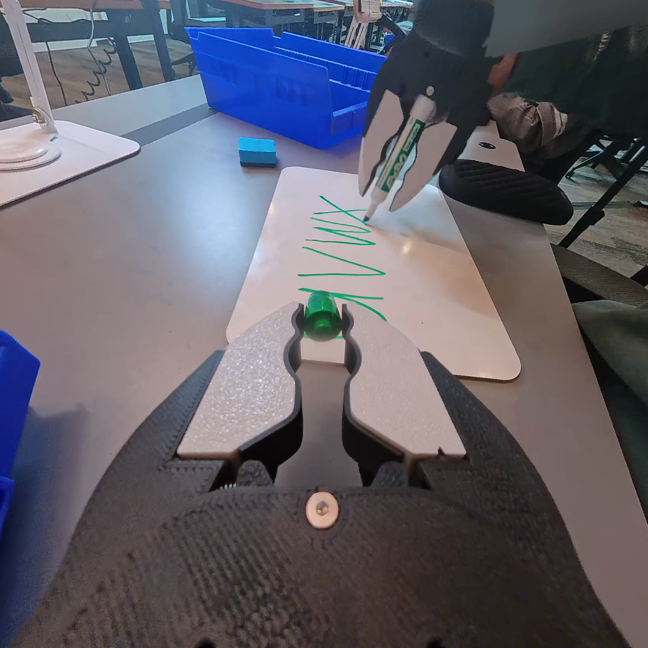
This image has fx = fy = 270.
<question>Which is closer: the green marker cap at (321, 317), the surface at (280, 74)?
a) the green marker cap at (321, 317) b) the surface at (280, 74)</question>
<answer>a</answer>
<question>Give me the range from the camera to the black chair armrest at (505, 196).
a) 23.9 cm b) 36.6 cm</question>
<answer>b</answer>
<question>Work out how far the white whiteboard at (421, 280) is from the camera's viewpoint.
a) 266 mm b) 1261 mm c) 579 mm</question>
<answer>a</answer>
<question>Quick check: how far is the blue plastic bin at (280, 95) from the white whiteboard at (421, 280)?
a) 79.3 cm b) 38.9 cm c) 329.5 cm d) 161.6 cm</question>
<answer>b</answer>
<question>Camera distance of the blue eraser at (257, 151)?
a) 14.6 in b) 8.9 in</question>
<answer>a</answer>
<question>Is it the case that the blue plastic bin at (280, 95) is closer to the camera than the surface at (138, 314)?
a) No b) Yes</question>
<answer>a</answer>
